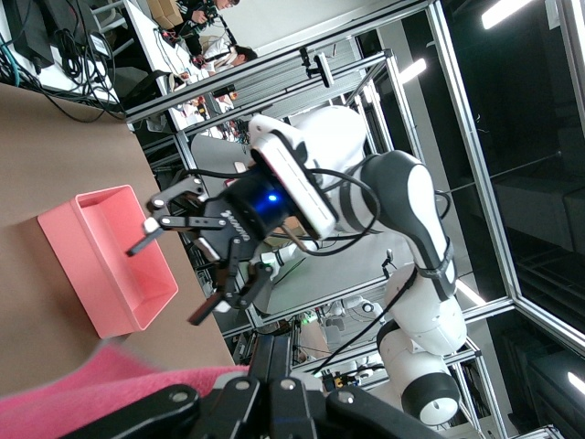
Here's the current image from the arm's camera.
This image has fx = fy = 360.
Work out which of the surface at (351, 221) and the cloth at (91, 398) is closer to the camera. cloth at (91, 398)
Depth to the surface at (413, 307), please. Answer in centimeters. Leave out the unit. 54.1
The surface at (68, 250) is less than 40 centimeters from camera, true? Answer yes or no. no
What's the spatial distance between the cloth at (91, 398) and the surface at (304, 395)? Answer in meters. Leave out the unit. 0.098
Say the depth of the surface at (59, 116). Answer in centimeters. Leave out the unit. 93.4
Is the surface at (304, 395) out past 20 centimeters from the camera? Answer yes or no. no
